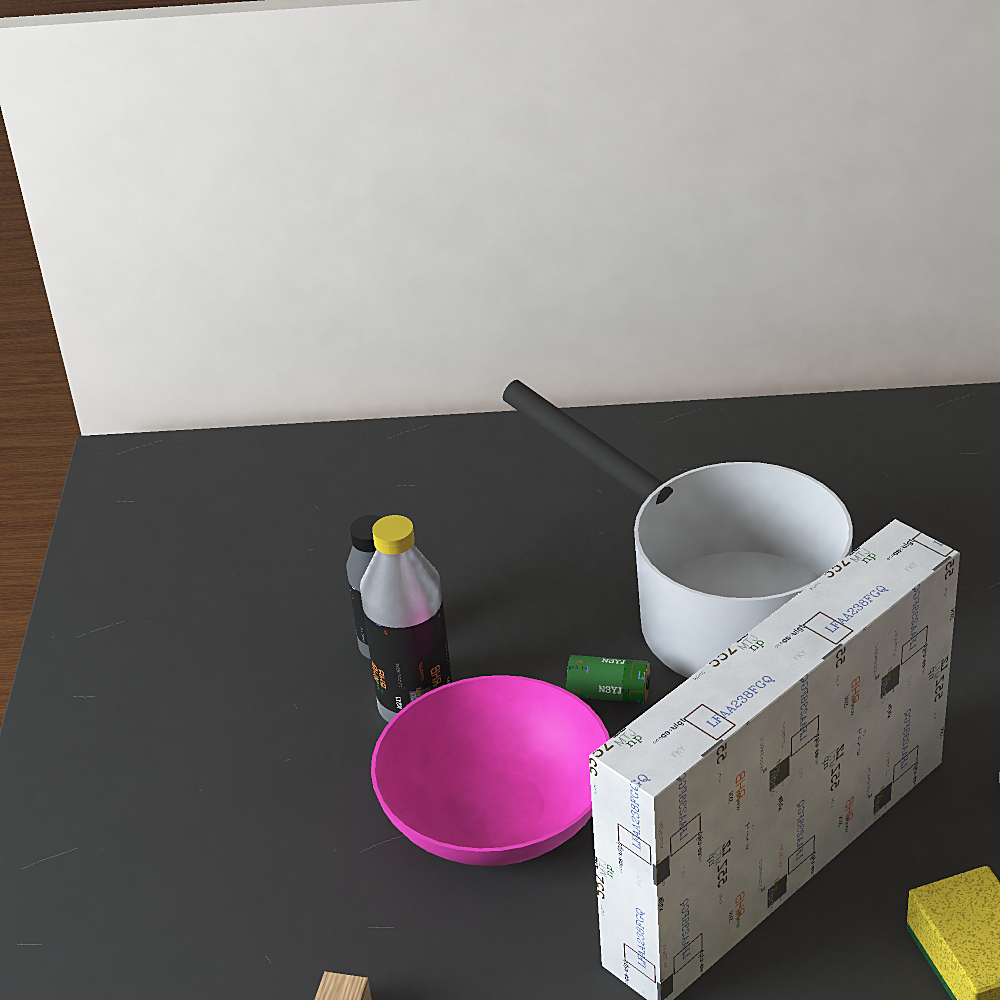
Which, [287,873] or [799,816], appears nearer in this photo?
[799,816]

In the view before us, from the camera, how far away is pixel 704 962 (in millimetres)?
1404

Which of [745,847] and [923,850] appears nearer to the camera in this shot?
[745,847]

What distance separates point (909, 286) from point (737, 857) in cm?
72.0

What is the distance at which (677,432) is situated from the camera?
74.20 inches

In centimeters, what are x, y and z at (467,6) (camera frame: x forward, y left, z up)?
(173.1, 2.7, 41.2)

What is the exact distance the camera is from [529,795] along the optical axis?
1.544 metres

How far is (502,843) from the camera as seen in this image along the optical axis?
59.41 inches

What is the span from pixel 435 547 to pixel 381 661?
0.732ft

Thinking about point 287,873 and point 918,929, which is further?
point 287,873

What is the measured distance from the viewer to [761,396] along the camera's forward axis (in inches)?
75.52

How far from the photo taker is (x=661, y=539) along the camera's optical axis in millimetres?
1699

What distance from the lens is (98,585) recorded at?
177.4cm

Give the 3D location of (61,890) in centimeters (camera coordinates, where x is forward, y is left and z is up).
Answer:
(150.9, 31.9, -28.4)

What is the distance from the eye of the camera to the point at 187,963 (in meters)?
1.449

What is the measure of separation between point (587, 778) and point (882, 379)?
622mm

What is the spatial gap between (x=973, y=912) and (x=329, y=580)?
24.70 inches

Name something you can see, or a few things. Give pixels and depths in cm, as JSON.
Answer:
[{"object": "battery", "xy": [608, 678], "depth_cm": 160.1}, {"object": "bowl", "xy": [489, 769], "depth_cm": 156.7}]
